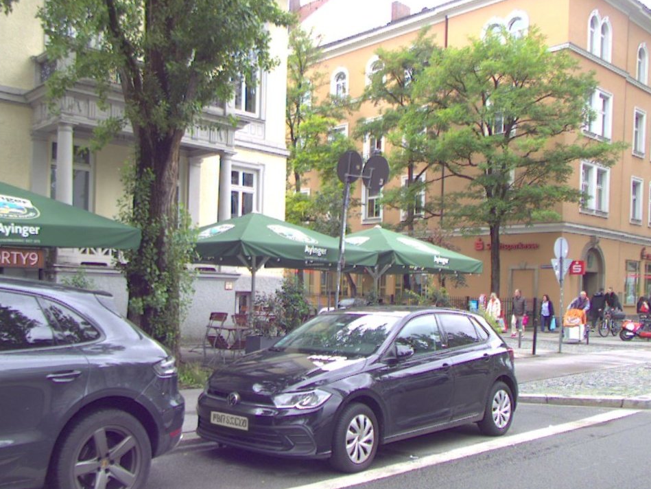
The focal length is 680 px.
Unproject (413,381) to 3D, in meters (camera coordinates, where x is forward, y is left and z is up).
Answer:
(6.64, -0.84, -1.27)

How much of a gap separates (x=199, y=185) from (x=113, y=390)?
14898 millimetres

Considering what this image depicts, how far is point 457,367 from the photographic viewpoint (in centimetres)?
726

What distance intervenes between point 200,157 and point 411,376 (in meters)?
13.5

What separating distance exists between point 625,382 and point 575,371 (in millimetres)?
1889

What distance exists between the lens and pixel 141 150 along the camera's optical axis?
10395mm

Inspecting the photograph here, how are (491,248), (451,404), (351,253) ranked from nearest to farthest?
(451,404), (351,253), (491,248)

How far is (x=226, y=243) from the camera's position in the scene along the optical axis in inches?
452

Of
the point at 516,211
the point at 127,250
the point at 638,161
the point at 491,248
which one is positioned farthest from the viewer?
the point at 638,161

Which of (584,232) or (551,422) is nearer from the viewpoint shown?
(551,422)

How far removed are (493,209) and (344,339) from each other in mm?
26498

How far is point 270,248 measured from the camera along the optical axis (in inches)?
457

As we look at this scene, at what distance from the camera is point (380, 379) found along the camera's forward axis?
615 cm

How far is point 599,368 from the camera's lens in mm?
14518

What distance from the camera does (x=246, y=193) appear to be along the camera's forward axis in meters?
21.0

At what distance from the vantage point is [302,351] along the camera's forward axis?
22.3ft

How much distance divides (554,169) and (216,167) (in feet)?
69.6

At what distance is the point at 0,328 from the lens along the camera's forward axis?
164 inches

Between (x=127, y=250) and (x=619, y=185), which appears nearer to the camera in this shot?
(x=127, y=250)

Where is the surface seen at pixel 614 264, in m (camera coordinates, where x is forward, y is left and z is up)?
(38.50, -15.23, -1.10)

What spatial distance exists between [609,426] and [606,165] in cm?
3179

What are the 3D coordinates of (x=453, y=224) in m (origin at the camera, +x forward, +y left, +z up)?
(32.78, -5.81, 0.87)

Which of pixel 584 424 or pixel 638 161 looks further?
pixel 638 161
